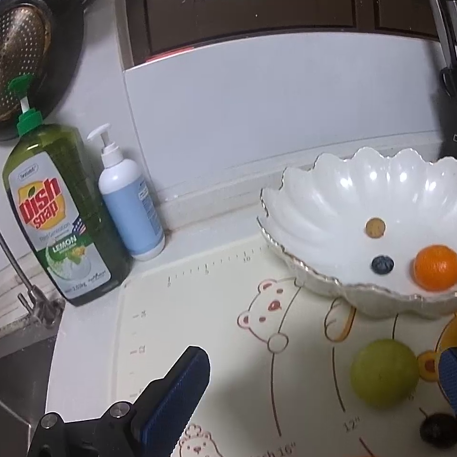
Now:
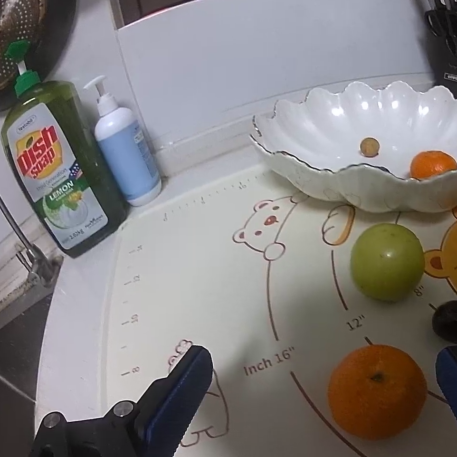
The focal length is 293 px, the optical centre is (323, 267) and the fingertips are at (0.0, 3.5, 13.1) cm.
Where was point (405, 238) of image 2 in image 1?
[402, 354]
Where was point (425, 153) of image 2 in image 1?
[430, 249]
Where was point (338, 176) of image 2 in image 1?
[344, 289]
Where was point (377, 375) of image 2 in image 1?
out of view
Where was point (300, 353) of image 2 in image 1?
[301, 450]
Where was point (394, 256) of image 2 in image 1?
[390, 371]
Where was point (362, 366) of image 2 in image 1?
out of view
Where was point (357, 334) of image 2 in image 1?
[353, 435]
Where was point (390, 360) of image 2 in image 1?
out of view
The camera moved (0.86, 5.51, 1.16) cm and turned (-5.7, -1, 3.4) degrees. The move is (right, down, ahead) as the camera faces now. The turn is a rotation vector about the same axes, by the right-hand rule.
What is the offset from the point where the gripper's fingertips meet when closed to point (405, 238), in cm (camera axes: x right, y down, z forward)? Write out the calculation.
Match in image 1: (402, 354)
Lens distortion: too large to triangulate
Estimated depth ≈ 17.3 cm
Right of the camera ≈ 5.0 cm
Down from the camera ≈ -1.8 cm
From the fingertips = (right, down, depth) - fingertips = (5.0, -1.8, 17.3) - (0.0, 3.5, 13.1) = (5.0, -5.3, 4.2) cm
Would the fingertips close on that exact spot? no
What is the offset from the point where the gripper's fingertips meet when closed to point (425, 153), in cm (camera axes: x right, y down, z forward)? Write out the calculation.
Match in image 1: (430, 249)
Lens distortion: too large to triangulate
Estimated depth ≈ 23.6 cm
Right of the camera ≈ 9.0 cm
Down from the camera ≈ -10.1 cm
From the fingertips = (right, down, depth) - fingertips = (9.0, -10.1, 23.6) - (0.0, 3.5, 13.1) = (9.0, -13.6, 10.5) cm
Would the fingertips close on that exact spot? no
